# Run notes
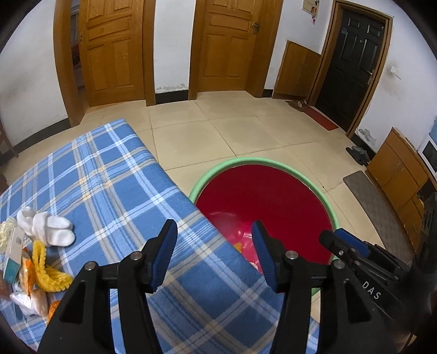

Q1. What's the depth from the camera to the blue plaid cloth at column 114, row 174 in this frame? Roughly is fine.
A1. 0.2 meters.

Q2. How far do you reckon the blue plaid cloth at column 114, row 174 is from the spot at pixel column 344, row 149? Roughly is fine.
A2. 2.1 meters.

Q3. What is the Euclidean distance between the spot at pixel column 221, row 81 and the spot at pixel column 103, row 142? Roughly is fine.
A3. 2.0 meters.

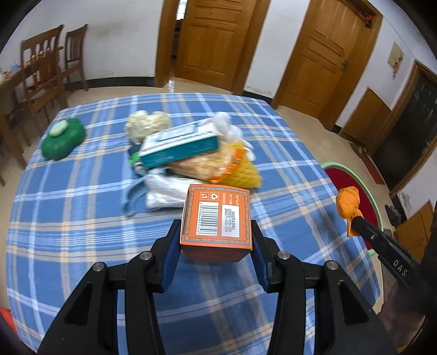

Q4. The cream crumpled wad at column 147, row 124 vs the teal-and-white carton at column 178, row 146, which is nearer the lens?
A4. The teal-and-white carton.

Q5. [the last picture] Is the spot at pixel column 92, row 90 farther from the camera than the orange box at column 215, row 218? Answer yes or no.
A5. Yes.

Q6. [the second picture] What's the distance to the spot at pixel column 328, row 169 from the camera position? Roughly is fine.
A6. 0.3 meters.

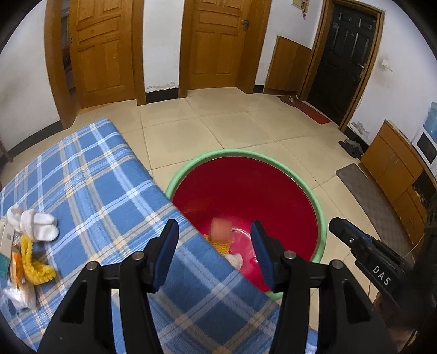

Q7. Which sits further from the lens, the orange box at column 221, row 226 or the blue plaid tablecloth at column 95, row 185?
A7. The orange box.

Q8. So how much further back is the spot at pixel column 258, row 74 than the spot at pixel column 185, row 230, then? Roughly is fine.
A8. 1.6 meters.

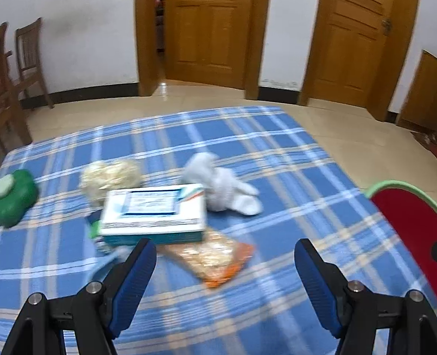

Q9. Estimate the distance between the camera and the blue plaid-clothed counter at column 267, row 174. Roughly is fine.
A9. 0.3 meters.

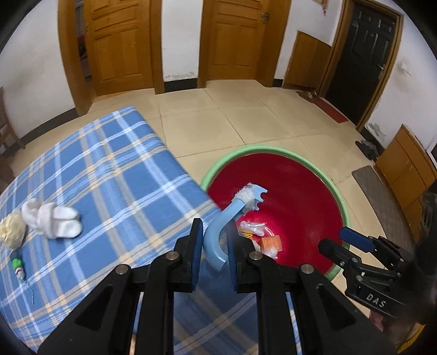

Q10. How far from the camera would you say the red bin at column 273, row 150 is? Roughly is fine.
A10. 0.3 meters.

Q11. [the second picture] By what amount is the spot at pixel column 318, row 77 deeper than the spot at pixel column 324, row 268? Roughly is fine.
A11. 1.5 meters.

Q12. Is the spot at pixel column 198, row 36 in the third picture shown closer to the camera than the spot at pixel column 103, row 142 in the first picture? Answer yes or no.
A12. No.

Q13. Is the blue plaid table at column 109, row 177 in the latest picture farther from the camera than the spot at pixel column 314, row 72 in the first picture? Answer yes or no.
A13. No.

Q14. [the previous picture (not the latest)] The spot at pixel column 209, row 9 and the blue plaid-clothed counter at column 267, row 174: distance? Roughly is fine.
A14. 1.9 meters.

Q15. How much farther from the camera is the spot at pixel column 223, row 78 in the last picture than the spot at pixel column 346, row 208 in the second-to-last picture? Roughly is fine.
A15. 1.6 meters.

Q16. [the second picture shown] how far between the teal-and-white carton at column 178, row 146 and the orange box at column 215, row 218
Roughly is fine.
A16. 0.1 meters.

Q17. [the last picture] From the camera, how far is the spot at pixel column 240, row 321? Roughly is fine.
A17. 0.1 meters.

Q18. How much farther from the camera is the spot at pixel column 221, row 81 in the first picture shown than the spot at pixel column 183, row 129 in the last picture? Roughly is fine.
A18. 0.7 meters.

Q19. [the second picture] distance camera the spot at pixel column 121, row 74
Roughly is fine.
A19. 1.4 meters.

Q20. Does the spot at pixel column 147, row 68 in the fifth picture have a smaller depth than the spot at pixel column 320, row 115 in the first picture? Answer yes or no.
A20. Yes.

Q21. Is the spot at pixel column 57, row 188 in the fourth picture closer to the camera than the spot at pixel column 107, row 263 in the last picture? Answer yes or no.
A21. No.

